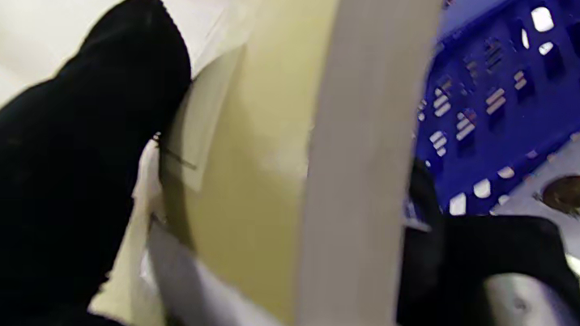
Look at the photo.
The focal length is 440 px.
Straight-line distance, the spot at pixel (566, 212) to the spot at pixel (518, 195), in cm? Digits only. 3.3
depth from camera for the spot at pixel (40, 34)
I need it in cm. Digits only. 64.4
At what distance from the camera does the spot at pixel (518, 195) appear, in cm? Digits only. 26.2
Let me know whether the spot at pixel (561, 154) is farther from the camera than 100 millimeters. yep
